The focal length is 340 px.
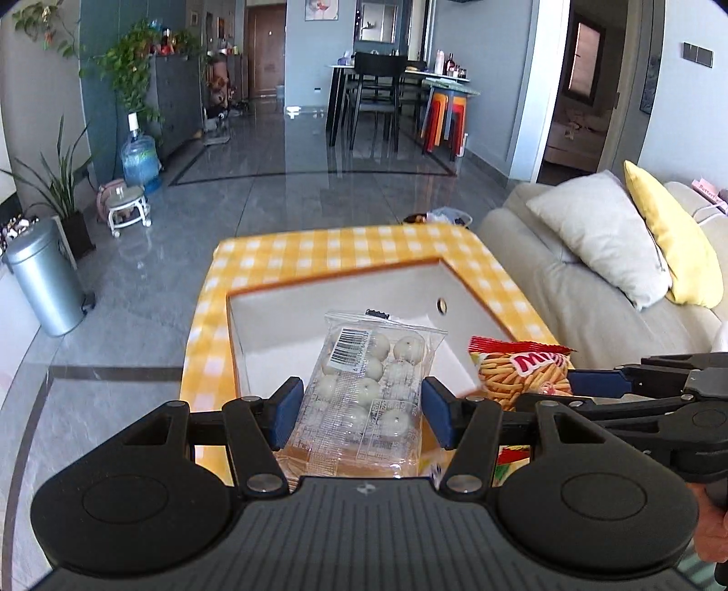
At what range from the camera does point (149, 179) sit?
1.848 meters

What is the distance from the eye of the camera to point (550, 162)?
2.880 metres

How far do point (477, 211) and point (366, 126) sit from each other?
2.151 m

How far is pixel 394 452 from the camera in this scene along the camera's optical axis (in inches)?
4.86

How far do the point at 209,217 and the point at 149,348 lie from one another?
0.923 metres

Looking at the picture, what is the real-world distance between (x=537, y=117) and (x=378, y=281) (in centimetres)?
223.8

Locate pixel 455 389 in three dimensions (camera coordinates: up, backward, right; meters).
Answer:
(-0.113, -0.432, 0.118)

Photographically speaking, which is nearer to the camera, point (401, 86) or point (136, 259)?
point (136, 259)

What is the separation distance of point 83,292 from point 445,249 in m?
1.339

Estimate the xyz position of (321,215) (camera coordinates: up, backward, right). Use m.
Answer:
(0.462, -1.708, -0.229)

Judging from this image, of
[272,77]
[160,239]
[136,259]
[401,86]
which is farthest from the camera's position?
[272,77]

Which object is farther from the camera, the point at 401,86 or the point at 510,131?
the point at 401,86

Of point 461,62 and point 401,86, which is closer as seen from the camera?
point 461,62

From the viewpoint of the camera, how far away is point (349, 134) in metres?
2.818

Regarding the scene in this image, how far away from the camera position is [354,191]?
1981 millimetres

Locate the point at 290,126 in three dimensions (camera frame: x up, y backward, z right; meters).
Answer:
(1.981, -3.342, -0.841)

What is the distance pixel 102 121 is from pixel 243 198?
1278 mm

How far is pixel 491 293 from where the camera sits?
1.958ft

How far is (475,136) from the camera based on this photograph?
8.367ft

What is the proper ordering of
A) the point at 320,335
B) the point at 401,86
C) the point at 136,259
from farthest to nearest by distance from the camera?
1. the point at 401,86
2. the point at 136,259
3. the point at 320,335

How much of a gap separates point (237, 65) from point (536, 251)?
5475 millimetres

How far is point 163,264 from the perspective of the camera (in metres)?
1.280

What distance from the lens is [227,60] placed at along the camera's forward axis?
3.774 m
